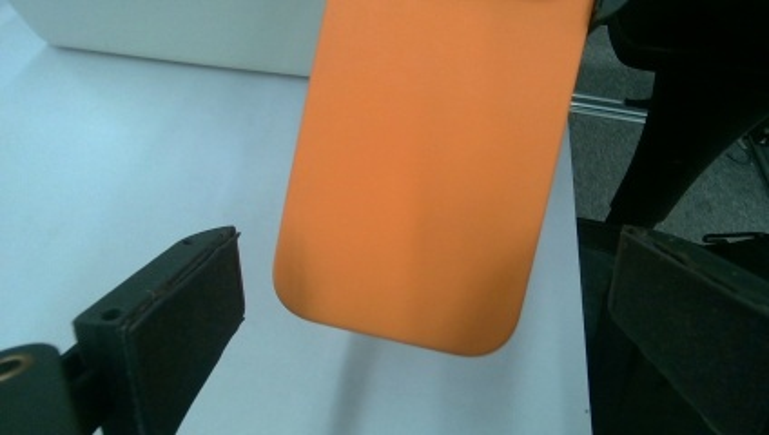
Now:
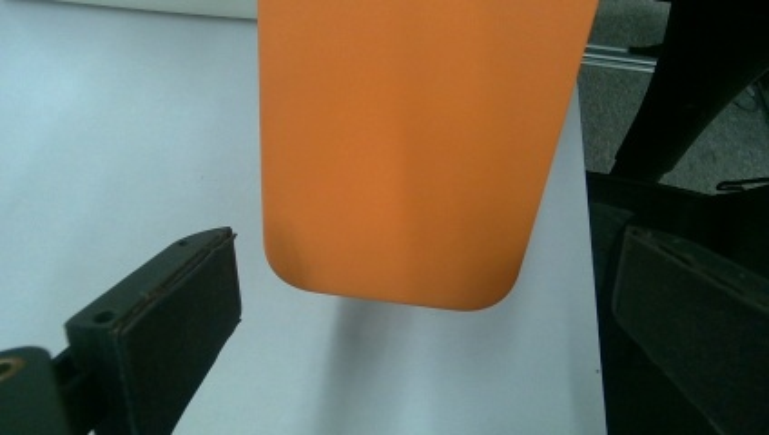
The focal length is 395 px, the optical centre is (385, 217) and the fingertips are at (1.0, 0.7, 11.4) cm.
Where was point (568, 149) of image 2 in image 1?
[560, 200]
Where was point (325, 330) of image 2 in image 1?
[335, 365]
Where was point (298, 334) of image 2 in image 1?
[308, 366]
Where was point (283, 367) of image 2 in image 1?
[292, 396]
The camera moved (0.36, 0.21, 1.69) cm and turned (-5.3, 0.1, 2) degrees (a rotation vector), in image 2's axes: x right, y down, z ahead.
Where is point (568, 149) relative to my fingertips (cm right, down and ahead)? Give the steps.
Same point in image 1: (560, 200)
Lens distortion: small
Corrected for the turn = (560, 200) rotated by (5.3, -0.1, -2) degrees = (559, 157)
Shift in x = 559 - 568 = -9 px, too small to triangulate
Estimated depth ≈ 21.4 cm
Right of the camera = (x - centre x) * depth / focal length = (568 - 385) * 21.4 / 395 = 9.9 cm
Down from the camera = (y - centre y) * depth / focal length = (149 - 217) * 21.4 / 395 = -3.7 cm
From the fingertips = (right, down, depth) - fingertips = (9.9, -3.7, 21.4) - (1.0, 0.7, 11.4) = (8.9, -4.4, 10.0) cm
Would closing now pinch that exact spot? no
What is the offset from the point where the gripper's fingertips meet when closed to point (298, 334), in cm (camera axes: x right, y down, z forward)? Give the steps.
Same point in image 1: (308, 366)
Lens distortion: small
Corrected for the turn = (308, 366) rotated by (5.3, -0.1, -2) degrees = (314, 328)
Shift in x = 314 - 298 = 16 px
Pixels from centre = 314 - 385 = -71 px
Depth = (focal length * move right - pixels from centre * move ahead) / shift = (395 * 0.36 - (-71) * 1.69) / 16 = (142.2 - (-119.99)) / 16 = 262.19 / 16 = 16.4 cm
Right of the camera = (x - centre x) * depth / focal length = (298 - 385) * 16.4 / 395 = -3.6 cm
Down from the camera = (y - centre y) * depth / focal length = (334 - 217) * 16.4 / 395 = 4.9 cm
From the fingertips = (right, down, depth) - fingertips = (-3.6, 4.9, 16.4) - (1.0, 0.7, 11.4) = (-4.6, 4.2, 5.0) cm
Would closing now pinch that exact spot? no
